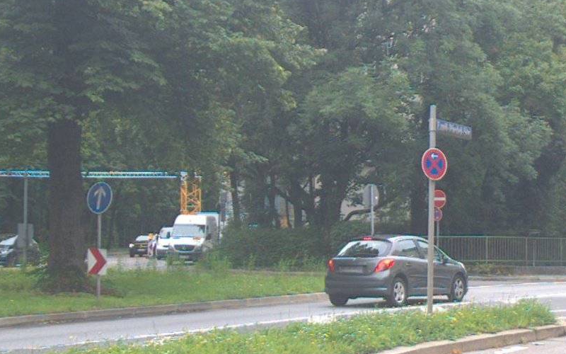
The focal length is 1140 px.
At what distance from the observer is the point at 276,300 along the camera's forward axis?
2603 cm

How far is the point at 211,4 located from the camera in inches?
952

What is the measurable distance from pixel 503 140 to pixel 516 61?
20.1 feet

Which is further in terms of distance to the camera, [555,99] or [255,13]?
[555,99]

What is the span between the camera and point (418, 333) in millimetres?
13881

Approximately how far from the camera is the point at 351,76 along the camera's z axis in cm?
3708

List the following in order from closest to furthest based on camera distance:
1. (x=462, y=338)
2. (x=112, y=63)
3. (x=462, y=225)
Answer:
(x=462, y=338), (x=112, y=63), (x=462, y=225)

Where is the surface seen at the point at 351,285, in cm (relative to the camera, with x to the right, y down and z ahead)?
(142, 213, 2349)

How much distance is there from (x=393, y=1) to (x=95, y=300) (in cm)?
1931

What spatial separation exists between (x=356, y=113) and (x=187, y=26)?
15.8m

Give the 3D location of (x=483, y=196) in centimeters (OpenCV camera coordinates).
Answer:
(865, 78, 4884)

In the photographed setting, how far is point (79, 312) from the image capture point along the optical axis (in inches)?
857

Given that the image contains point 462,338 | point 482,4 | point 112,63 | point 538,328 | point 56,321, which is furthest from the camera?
point 482,4

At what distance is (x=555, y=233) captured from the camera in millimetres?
50851

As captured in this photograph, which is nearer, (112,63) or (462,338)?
(462,338)

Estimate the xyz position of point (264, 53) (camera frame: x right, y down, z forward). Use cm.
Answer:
(-36, -237, 2315)

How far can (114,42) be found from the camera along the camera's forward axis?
25022 millimetres

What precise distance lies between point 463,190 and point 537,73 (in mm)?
5139

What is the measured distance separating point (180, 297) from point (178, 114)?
158 inches

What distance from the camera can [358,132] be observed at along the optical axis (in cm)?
4309

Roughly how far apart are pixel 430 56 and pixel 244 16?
47.4ft

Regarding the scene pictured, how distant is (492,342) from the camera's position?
1471 cm
